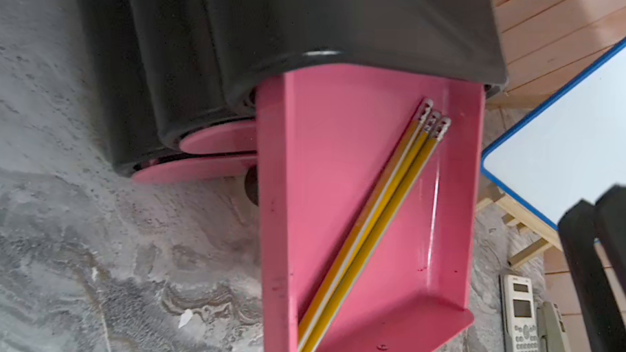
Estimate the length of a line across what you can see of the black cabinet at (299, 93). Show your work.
Physical span ≈ 22.7 cm
Endpoints: (109, 133), (502, 51)
Span in the image = sqrt((502 - 109)^2 + (133 - 51)^2) = 401 px
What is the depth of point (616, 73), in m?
0.395
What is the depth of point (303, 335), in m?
0.233
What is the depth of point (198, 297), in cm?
31.0
